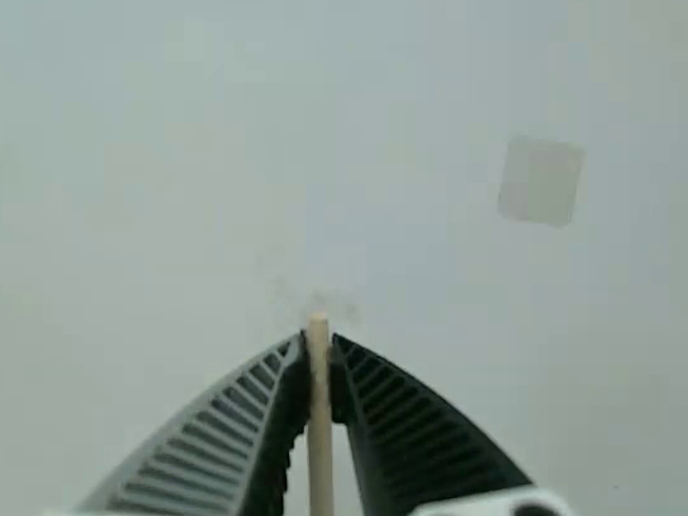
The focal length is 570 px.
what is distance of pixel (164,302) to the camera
It's about 35.7 centimeters away.
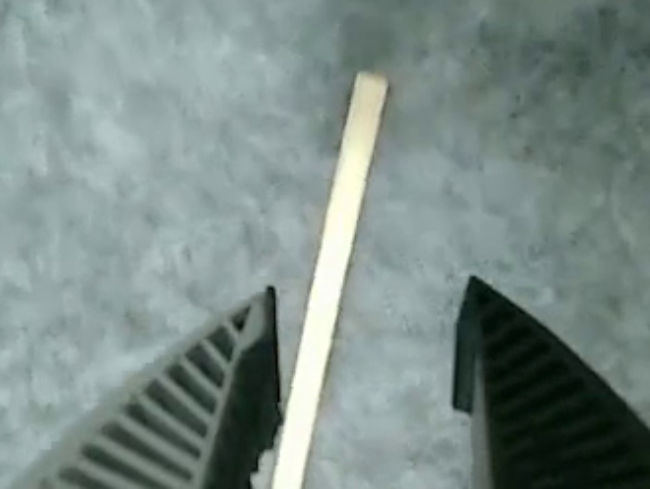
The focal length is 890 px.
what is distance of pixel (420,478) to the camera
It's about 17.8 centimeters away.
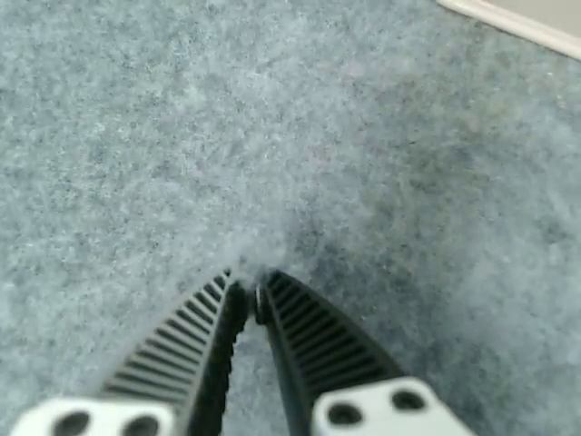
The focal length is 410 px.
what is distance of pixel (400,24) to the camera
It's about 17.8 centimeters away.
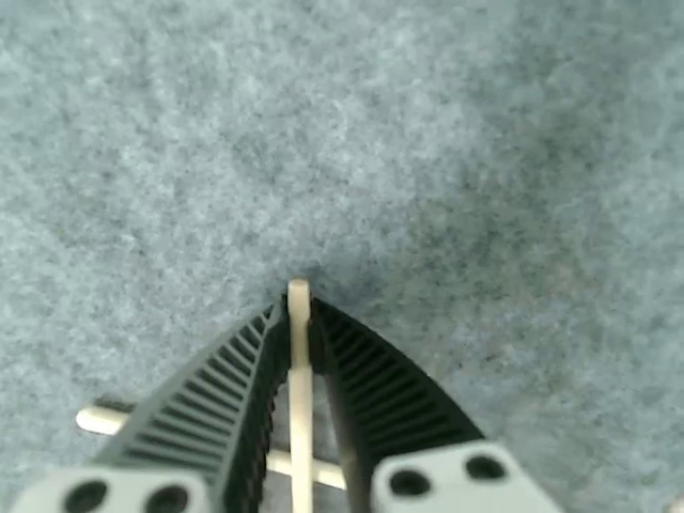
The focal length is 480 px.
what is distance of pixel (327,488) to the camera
It's about 14.2 centimeters away.
